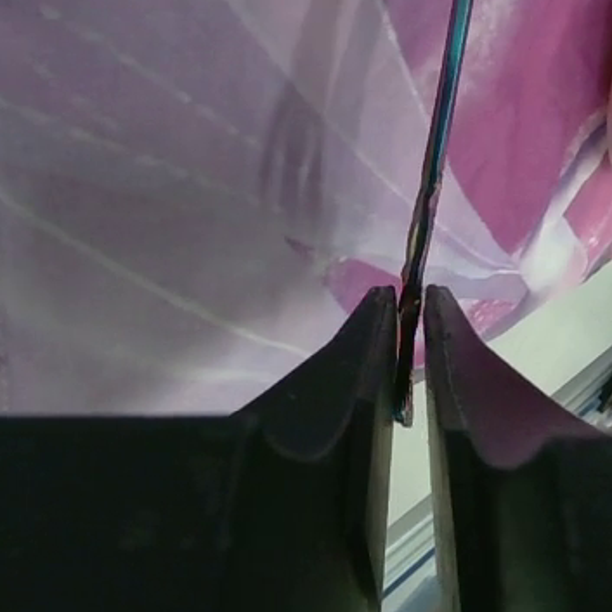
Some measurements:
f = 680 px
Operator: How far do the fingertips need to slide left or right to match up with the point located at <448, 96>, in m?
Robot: 0.007 to the right
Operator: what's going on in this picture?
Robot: a close-up from a gripper's camera shows its two dark jaws near a thin, shiny strip, with crinkly see-through and patterned material behind.
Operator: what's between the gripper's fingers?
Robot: a thin, dark, shiny strip
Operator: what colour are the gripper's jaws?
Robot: black or very dark grey
